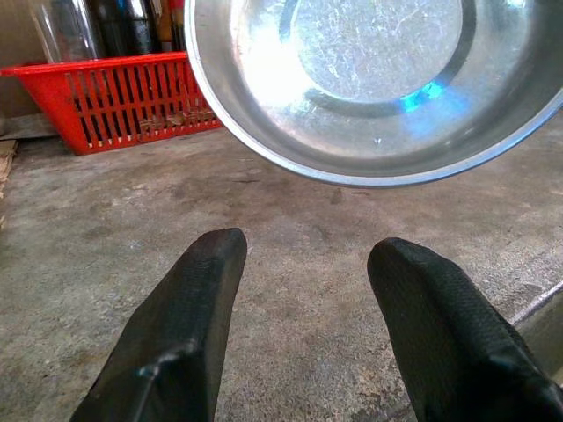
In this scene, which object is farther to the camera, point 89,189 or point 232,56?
point 89,189

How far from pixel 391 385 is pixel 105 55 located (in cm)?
40.1

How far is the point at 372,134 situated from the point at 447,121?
0.03 meters

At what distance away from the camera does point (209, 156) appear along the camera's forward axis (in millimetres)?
331

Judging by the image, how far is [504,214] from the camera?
19.5cm

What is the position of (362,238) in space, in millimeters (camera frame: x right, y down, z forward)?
(40, 15, 183)

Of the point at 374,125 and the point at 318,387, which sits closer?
the point at 318,387

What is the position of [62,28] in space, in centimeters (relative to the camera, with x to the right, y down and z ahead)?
(-20.9, -17.1, 33.7)

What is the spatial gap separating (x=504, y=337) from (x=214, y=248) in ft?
0.20

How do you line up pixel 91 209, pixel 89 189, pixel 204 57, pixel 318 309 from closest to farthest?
pixel 318 309 → pixel 204 57 → pixel 91 209 → pixel 89 189

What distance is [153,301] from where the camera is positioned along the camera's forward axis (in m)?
0.07

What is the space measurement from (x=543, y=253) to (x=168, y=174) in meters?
0.26

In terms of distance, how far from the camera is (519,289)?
0.14 meters

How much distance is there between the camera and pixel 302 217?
20.4cm

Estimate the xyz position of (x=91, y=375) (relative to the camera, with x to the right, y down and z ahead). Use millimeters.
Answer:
(-65, 56, 119)

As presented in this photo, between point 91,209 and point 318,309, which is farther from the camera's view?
point 91,209

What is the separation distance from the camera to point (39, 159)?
36.2cm

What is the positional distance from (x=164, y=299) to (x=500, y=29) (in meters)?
0.17

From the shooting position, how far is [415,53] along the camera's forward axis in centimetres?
16.5

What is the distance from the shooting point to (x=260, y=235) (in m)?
0.19

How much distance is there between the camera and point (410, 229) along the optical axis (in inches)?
7.30

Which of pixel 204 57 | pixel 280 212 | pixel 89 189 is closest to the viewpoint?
pixel 204 57

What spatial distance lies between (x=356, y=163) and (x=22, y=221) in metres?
0.22
